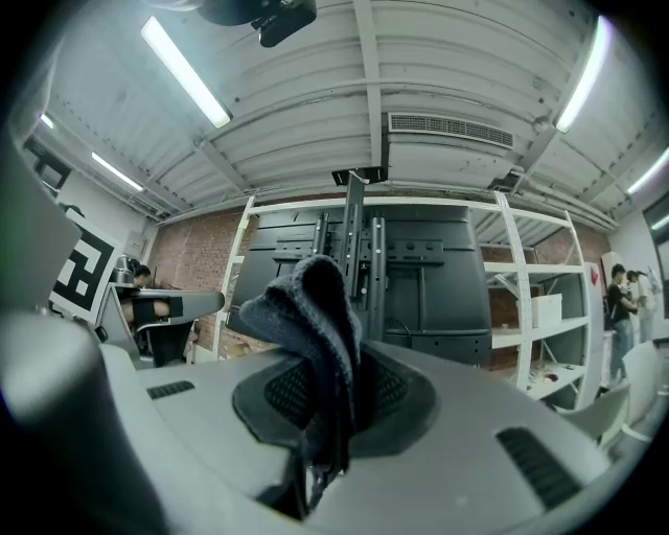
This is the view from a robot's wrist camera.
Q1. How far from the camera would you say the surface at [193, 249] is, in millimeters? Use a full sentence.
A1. The distance between the lens and the surface at [193, 249] is 2307 mm.

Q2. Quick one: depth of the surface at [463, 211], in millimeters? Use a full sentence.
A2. Looking through the camera, the surface at [463, 211] is about 599 mm away.

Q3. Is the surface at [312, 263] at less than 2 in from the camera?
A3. No.

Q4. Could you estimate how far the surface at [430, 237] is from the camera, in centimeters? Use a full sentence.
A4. The surface at [430, 237] appears at a camera distance of 58.9 cm.

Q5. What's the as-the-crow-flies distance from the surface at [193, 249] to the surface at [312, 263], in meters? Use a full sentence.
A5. The vector from the surface at [193, 249] to the surface at [312, 263] has a length of 3.483 m.

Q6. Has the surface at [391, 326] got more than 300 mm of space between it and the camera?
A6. Yes.

